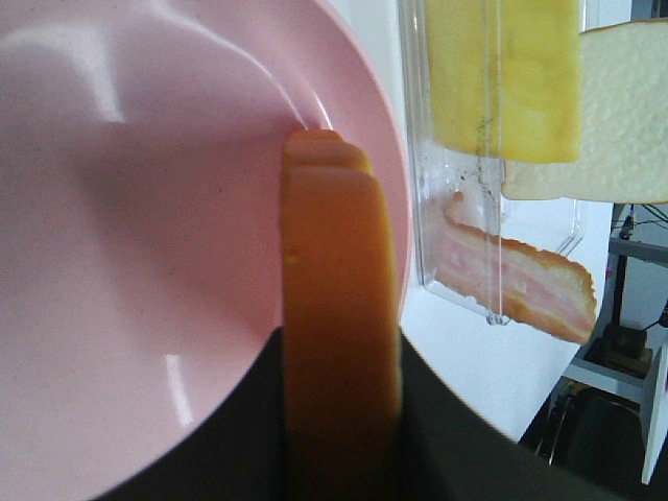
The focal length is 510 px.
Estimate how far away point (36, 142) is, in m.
0.13
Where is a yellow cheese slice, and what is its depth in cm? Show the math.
Location: (527, 88)
Edge pixels: (430, 81), (578, 81)
Size in pixels = 578 - 430 = 148 px
Real size ≈ 6.9 cm
Distance from the camera = focal length · real size / size in pixels = 510 · 6.9 / 148 = 23.8 cm
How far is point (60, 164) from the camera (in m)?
0.14
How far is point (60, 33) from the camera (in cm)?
13.0
